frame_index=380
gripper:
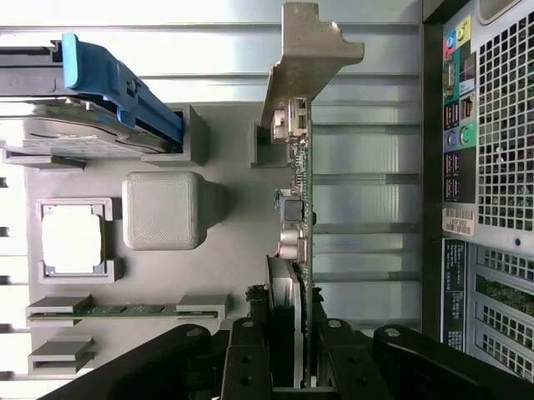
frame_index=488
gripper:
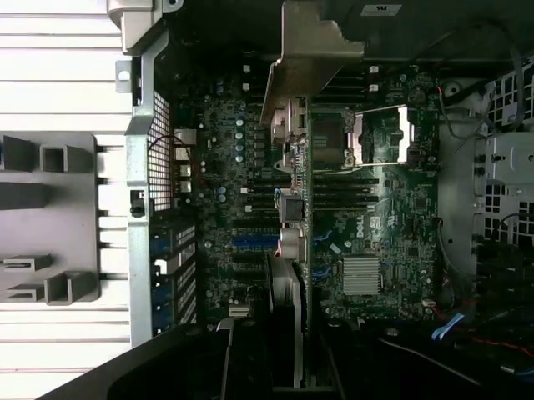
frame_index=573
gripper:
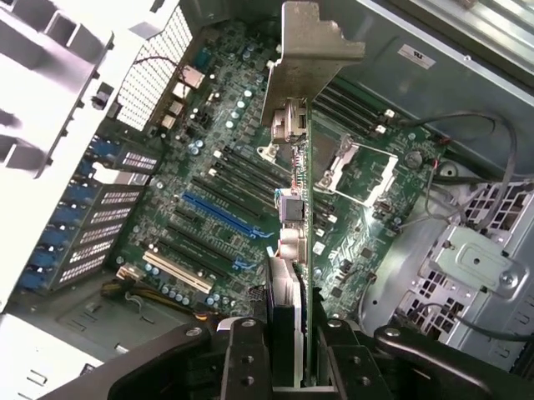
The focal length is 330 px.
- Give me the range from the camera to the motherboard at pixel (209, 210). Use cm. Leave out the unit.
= 37.7
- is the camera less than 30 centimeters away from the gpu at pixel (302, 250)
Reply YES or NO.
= YES
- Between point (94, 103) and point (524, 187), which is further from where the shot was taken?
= point (524, 187)
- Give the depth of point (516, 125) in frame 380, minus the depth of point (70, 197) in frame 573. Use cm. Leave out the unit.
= -8.5
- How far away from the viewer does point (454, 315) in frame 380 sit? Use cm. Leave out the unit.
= 25.1
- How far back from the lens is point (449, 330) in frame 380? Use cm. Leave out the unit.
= 25.1
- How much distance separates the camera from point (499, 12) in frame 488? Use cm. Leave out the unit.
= 27.8
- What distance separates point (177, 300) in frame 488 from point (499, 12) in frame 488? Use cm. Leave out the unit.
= 37.5
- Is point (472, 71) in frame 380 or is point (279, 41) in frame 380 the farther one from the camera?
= point (279, 41) in frame 380
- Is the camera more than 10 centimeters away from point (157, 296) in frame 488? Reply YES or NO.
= YES
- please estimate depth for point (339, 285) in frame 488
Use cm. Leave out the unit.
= 39.2
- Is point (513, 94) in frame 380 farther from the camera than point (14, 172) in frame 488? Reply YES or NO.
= NO
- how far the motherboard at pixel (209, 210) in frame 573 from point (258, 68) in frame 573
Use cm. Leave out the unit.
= 17.2
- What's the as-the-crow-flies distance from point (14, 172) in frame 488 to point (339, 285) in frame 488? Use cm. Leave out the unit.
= 41.7
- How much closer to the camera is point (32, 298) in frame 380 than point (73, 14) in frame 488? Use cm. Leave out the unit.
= 13.2
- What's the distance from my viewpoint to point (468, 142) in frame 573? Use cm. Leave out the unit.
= 37.0
